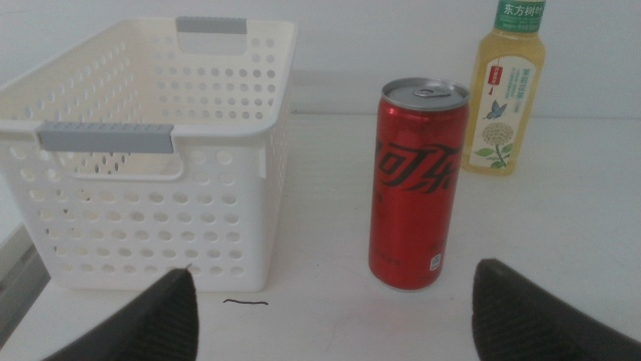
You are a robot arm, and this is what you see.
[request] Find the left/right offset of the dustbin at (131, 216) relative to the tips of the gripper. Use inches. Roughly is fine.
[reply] 5 inches to the left
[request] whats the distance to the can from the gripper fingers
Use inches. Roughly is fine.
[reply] 7 inches
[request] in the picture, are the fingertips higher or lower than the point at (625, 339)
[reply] Higher
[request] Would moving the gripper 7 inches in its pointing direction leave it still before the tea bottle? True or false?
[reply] True
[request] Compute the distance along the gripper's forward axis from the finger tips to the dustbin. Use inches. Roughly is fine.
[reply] 6 inches
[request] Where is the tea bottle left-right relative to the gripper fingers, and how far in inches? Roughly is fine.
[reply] 7 inches to the right
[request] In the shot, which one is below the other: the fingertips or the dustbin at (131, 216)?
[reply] The fingertips
